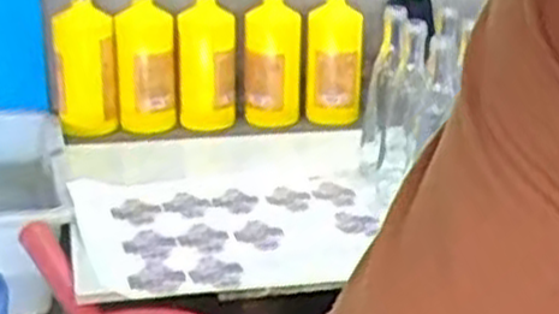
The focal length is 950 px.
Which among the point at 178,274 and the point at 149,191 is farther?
the point at 149,191

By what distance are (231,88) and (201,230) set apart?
20.90 inches

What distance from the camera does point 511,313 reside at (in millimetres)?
246

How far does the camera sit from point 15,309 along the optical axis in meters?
1.080

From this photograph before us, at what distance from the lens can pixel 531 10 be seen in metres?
0.240

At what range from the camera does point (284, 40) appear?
1678 millimetres

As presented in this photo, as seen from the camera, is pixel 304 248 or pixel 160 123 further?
pixel 160 123

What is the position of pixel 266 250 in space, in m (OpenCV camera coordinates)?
(-0.015, 0.105, 1.061)

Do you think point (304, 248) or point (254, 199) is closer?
point (304, 248)

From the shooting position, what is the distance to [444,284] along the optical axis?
250 millimetres

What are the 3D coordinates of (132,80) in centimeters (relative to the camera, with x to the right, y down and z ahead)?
(-23.5, -12.3, 156.2)

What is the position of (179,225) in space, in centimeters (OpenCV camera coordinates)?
(-11.5, 7.9, 110.3)

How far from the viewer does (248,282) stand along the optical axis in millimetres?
993

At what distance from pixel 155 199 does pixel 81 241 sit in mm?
126

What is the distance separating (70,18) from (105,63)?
0.085 m

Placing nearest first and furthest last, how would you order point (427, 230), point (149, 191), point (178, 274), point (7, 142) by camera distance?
point (427, 230) < point (178, 274) < point (149, 191) < point (7, 142)

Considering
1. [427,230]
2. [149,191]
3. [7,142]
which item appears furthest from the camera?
[7,142]

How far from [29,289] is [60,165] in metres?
0.247

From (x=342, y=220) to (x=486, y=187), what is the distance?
0.902 meters

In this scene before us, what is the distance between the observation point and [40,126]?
4.892 ft

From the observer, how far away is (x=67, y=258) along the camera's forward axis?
1.081 m

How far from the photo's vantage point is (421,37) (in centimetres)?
119.6

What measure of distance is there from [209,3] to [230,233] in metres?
0.690
